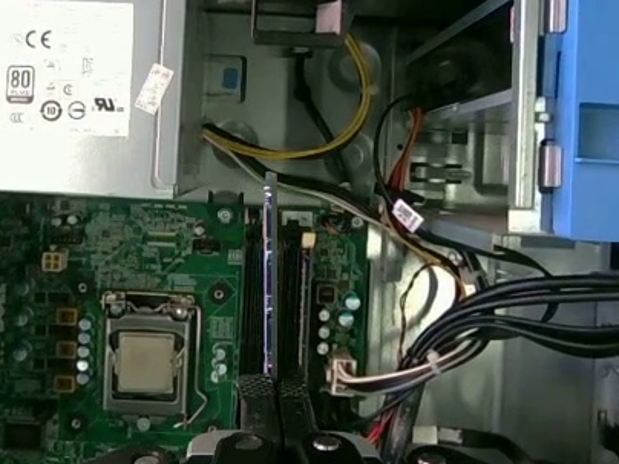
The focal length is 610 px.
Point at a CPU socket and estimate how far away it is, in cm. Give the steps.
Pixel: (150, 348)
Edges: (150, 294), (150, 415)
Size in pixels = 415 - 294 = 121 px
Physical size ~ 6.5 cm
Depth = focal length * physical size / size in pixels = 610 * 6.5 / 121 = 32.8 cm
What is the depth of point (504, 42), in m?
0.214
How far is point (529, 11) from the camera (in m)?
0.188
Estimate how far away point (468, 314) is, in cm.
27.1
